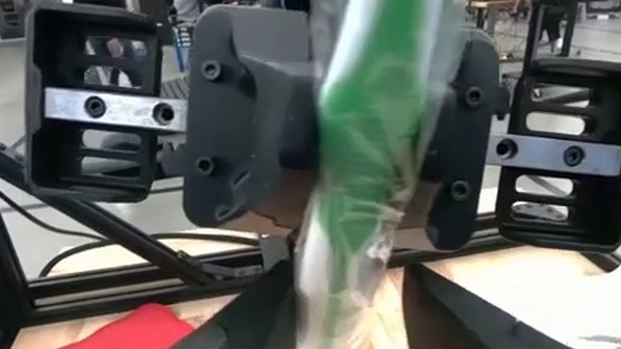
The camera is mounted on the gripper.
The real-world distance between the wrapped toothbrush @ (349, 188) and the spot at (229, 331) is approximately 3.2 cm.
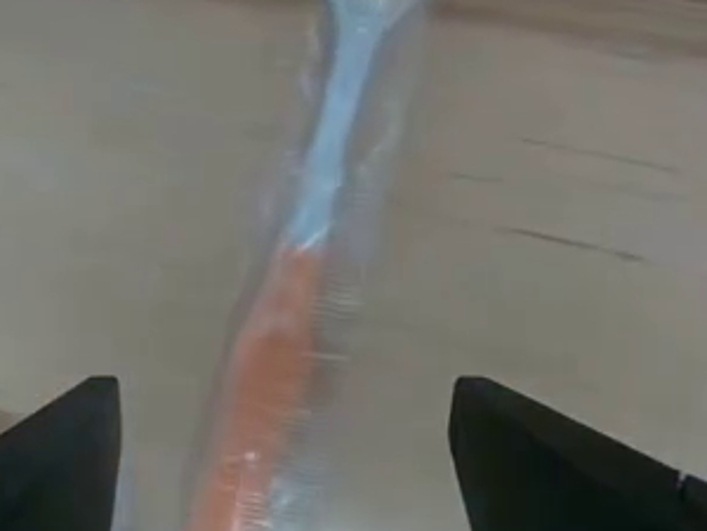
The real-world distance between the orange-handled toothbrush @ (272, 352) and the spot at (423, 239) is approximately 2.9 cm.
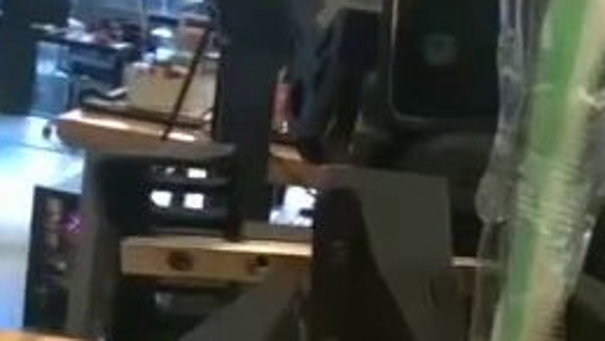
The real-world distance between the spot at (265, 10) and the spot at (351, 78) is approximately 23.2 cm.
